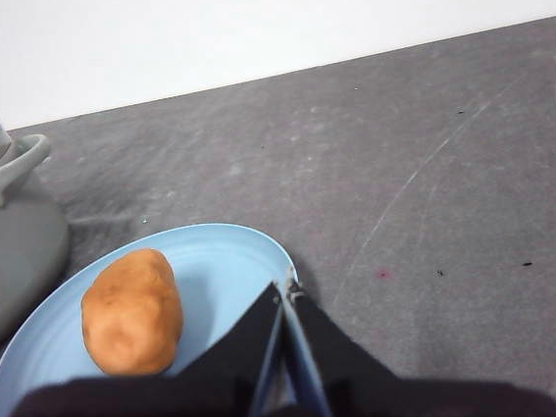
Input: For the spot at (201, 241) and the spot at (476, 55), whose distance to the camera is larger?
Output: The spot at (476, 55).
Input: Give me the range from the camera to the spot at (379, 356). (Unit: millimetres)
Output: 254 mm.
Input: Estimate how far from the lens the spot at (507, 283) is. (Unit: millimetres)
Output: 273 mm.
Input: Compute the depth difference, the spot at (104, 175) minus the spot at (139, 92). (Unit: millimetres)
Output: -249 mm.
